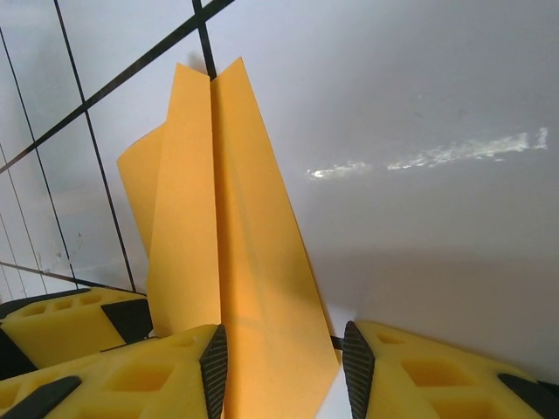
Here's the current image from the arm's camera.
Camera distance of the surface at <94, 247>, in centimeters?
20.9 centimeters

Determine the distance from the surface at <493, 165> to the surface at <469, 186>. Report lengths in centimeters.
0.6 centimeters

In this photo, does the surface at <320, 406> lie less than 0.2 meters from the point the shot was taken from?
Yes

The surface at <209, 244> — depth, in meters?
0.118 meters

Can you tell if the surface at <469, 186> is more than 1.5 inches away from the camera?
Yes

